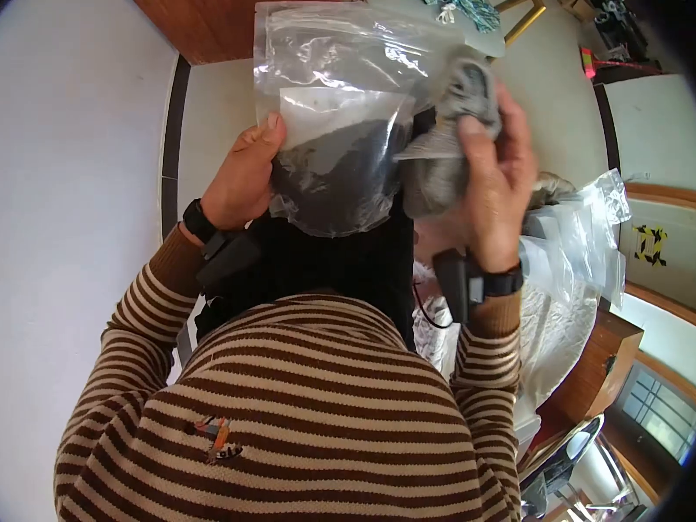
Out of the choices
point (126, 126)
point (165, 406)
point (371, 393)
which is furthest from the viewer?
point (126, 126)

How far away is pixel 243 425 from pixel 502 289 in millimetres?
244

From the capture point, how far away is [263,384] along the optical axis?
169mm

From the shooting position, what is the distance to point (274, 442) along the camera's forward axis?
0.455 feet

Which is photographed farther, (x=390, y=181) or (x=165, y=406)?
(x=390, y=181)

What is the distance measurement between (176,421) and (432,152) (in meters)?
0.28

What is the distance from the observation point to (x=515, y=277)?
22.1 centimetres

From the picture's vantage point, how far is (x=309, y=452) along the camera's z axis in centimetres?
14.4

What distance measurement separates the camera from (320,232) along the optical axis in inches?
12.10

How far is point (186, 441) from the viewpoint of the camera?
118 millimetres

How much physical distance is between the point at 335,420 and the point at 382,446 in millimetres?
42

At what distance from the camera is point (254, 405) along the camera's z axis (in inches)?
6.05

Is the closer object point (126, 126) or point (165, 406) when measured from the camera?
point (165, 406)

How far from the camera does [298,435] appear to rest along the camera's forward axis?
150mm

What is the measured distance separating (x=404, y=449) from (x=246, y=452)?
0.12m

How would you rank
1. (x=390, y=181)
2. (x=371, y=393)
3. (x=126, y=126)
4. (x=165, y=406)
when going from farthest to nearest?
(x=126, y=126)
(x=390, y=181)
(x=371, y=393)
(x=165, y=406)

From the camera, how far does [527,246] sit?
0.50m

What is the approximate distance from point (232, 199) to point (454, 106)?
208 mm

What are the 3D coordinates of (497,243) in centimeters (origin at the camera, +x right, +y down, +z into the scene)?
(13.1, -1.6, 20.8)

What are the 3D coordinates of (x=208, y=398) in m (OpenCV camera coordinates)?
(-0.095, 0.096, 0.149)

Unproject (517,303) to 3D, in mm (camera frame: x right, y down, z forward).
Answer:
(179, 42, 237)

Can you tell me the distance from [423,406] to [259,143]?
0.27m
